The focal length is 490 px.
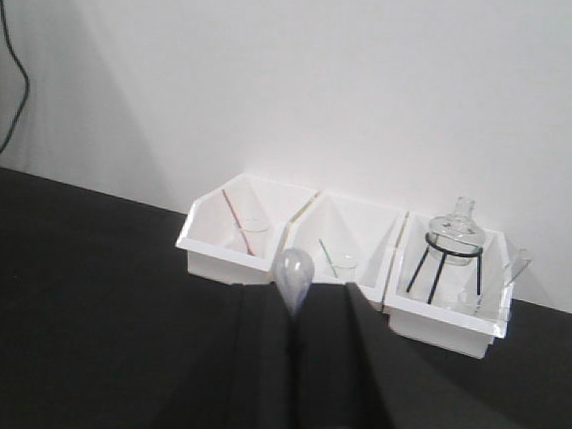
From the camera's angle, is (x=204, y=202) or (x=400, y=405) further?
(x=204, y=202)

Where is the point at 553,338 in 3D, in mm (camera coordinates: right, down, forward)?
(397, 184, 744)

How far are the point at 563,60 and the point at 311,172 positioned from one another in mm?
426

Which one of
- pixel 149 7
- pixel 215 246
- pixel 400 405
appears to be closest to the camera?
pixel 400 405

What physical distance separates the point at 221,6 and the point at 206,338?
557 mm

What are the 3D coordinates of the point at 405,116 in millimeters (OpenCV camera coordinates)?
(197, -162, 804)

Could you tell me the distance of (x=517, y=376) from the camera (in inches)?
25.57

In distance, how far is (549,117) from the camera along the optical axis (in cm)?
73.8

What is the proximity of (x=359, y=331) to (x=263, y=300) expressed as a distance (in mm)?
24

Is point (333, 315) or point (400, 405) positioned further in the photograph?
point (333, 315)

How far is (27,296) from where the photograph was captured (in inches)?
26.49

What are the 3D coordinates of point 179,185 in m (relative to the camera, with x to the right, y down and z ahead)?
(-0.213, -0.059, 0.986)

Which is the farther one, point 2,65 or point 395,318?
point 2,65

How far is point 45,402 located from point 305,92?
0.59m

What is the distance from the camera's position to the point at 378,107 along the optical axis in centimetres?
81.2

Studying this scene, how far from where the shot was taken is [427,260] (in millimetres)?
769

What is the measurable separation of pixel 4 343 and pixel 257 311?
0.58 metres

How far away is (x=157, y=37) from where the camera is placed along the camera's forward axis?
89.8 centimetres

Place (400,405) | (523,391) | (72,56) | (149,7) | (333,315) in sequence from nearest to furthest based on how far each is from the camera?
(400,405), (333,315), (523,391), (149,7), (72,56)

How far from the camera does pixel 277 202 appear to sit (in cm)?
91.4

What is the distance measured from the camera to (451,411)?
2.80 inches

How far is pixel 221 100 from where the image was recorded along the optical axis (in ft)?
2.94

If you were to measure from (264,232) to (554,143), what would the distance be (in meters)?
0.47
